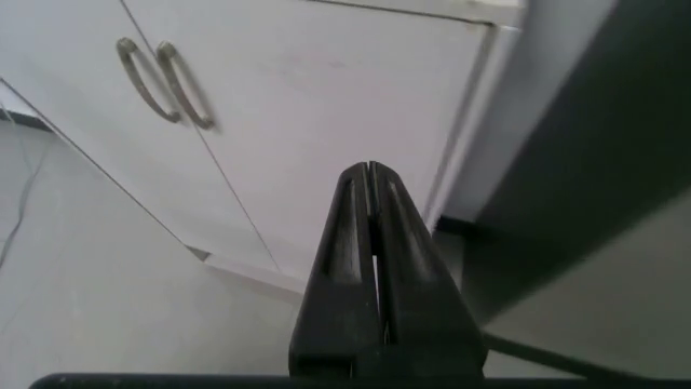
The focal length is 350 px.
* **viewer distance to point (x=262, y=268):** 96 centimetres
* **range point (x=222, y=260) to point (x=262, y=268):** 13 centimetres
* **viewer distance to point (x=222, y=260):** 100 centimetres
